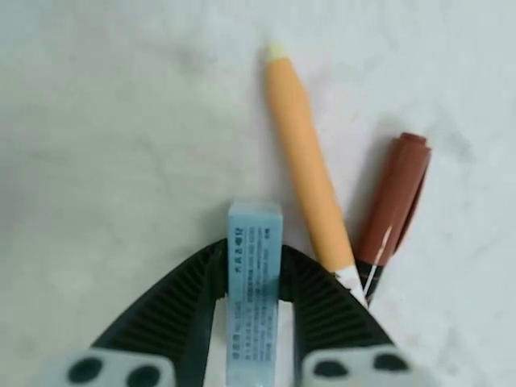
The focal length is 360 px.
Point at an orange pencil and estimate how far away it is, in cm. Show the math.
Location: (306, 161)
Edges: (293, 182), (327, 172)
Size in the image = √((327 − 293)² + (182 − 172)²) = 35 px
Actual size ≈ 1.2 cm
Distance = focal length × actual size / size in the image = 360 × 1.2 / 35 = 12.3 cm
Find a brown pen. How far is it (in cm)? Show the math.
Location: (395, 202)
Edges: (361, 282), (419, 135)
Size in the image = √((419 − 361)² + (282 − 135)²) = 158 px
Actual size ≈ 5.7 cm
Distance = focal length × actual size / size in the image = 360 × 5.7 / 158 = 13.0 cm
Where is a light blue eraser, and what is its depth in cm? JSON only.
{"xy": [254, 291], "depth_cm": 12.0}
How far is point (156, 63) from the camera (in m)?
0.12
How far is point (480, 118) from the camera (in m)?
0.13
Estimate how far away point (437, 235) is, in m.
0.14
